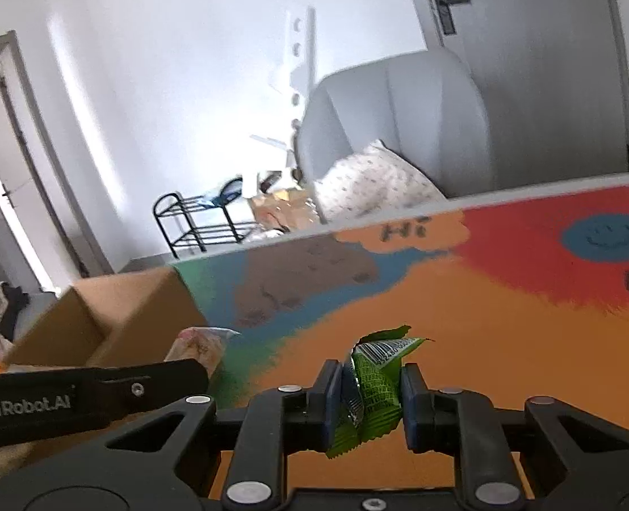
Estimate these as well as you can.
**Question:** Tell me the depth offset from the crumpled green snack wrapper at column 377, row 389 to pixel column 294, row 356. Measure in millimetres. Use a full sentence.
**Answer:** The range offset of pixel column 294, row 356 beyond the crumpled green snack wrapper at column 377, row 389 is 215mm.

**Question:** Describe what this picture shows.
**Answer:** A black robotic gripper holds a small green packet above a colorfully painted table, with a cardboard box on the left and a grey chair and black rack behind.

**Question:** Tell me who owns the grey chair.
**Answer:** I can't tell from the photo who owns the chair.

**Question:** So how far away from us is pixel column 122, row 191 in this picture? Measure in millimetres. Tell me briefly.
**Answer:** The scene depth at pixel column 122, row 191 is 2619mm.

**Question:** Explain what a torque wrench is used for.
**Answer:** A torque wrench is used to tighten bolts or nuts to a specific torque.

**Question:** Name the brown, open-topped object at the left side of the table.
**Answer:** A cardboard box

